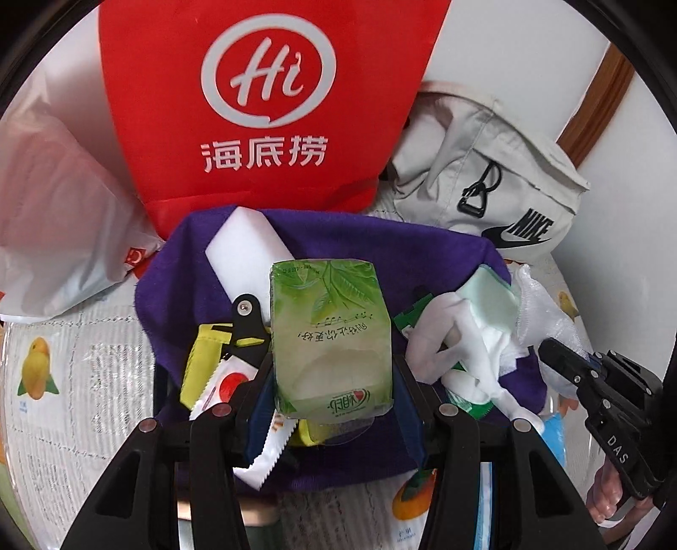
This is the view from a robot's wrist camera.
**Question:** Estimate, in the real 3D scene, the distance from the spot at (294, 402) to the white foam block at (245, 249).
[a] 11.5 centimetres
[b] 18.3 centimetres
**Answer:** a

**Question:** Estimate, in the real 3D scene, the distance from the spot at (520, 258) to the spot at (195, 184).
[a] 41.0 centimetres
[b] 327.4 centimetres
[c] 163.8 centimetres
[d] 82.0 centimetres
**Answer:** a

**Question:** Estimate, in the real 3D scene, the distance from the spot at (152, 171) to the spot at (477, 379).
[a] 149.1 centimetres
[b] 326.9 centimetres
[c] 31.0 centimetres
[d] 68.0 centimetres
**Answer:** c

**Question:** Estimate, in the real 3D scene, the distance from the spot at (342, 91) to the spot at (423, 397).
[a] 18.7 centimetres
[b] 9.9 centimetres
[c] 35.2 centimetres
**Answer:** a

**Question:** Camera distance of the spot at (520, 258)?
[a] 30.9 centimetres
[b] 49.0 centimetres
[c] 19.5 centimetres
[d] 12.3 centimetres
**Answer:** a

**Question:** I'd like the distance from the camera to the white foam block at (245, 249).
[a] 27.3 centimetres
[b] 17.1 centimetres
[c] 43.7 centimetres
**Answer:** b

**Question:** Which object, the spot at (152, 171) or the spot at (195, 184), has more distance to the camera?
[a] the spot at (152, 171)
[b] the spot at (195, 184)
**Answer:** b

